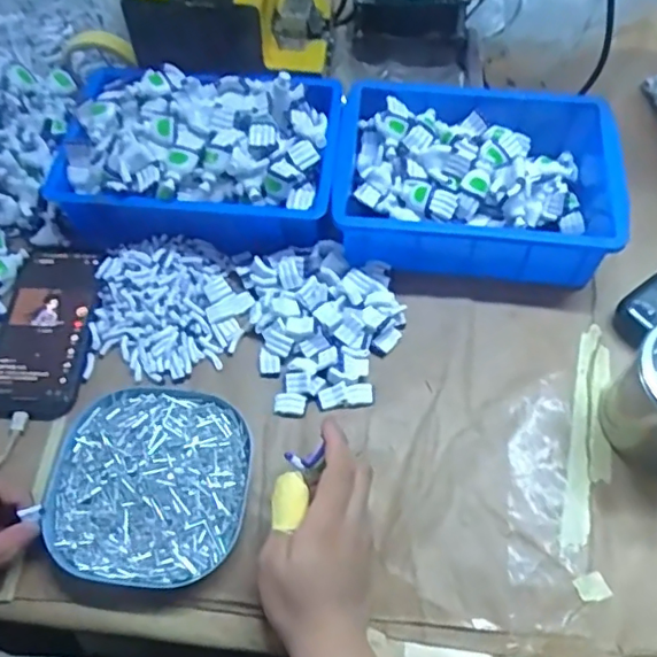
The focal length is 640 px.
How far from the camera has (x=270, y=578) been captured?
16.15 inches

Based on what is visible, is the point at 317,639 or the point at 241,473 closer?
the point at 317,639

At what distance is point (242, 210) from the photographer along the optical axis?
550mm

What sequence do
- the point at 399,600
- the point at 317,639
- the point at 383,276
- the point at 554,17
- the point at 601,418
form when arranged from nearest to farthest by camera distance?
the point at 317,639, the point at 399,600, the point at 601,418, the point at 383,276, the point at 554,17

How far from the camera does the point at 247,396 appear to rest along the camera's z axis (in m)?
0.540

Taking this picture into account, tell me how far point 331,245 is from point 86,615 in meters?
0.352

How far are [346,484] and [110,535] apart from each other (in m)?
0.185

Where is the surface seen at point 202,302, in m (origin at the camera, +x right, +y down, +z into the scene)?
(-0.111, -0.023, 0.569)

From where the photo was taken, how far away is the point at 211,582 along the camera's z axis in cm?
46.3

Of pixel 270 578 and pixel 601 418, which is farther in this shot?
pixel 601 418

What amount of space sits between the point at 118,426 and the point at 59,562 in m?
0.104

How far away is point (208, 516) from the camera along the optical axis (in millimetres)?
461

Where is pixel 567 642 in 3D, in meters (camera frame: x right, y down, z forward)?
(0.163, 0.214, 0.438)

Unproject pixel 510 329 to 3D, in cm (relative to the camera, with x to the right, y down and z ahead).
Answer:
(15.8, 0.0, 55.9)

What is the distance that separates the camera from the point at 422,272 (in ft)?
1.927

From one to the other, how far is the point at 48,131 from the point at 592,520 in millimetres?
619

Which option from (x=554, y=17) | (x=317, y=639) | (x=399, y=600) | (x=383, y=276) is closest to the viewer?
(x=317, y=639)

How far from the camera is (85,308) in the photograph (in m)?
0.577

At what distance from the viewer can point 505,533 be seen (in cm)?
47.3

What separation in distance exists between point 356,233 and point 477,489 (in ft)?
0.764

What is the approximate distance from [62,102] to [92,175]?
151 millimetres

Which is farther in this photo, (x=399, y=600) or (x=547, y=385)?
(x=547, y=385)

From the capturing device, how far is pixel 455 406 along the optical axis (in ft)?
1.704
